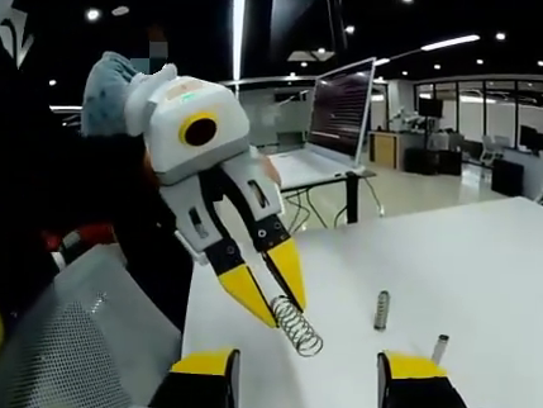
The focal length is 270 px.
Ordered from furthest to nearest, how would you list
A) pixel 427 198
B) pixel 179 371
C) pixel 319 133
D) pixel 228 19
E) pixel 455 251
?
pixel 228 19 → pixel 427 198 → pixel 319 133 → pixel 455 251 → pixel 179 371

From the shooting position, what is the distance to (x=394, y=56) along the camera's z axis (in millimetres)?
4481

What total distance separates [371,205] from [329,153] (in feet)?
8.361

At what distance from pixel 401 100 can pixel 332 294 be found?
6283 millimetres

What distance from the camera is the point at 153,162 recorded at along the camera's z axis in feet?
0.565

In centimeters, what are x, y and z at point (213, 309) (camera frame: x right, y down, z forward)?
(-9.3, 16.0, 38.4)

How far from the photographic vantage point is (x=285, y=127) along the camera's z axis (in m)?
5.824

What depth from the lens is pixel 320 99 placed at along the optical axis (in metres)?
0.743

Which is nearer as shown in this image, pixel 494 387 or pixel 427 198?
pixel 494 387

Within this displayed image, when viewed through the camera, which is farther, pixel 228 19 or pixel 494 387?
pixel 228 19

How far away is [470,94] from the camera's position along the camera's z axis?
14.349ft

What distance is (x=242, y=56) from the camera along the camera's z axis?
5.002m

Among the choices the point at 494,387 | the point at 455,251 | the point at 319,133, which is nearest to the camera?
the point at 494,387

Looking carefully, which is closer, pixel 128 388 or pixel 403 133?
pixel 128 388

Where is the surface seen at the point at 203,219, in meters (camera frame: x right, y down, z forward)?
(-0.049, 0.010, 0.186)

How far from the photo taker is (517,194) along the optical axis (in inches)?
112.34

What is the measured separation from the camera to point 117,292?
276mm

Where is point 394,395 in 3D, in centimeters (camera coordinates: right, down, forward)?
(3.7, 5.9, 6.1)

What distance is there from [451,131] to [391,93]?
1.615m

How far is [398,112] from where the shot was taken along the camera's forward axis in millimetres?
5271

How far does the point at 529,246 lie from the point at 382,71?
6.036 meters

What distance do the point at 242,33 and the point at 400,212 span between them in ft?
12.213

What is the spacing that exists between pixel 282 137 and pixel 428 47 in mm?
3634
